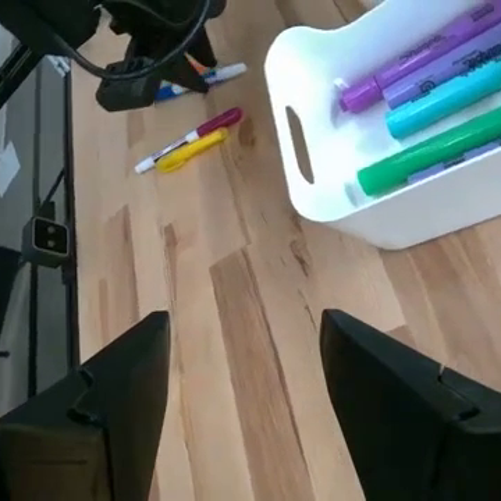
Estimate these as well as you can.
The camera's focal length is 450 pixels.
1. Left or right of the claw is the purple marker seen at (441, 39)?
A) left
B) right
B)
2. Can you tell me the distance from the gripper's fingers to the red marker seen at (231, 116)?
A) 6.8 centimeters
B) 32.1 centimeters
C) 14.8 centimeters
B)
3. From the fingertips, how far forward (along the gripper axis) is the purple marker seen at (441, 39)?
A) 20.6 centimeters
B) 11.6 centimeters
A)
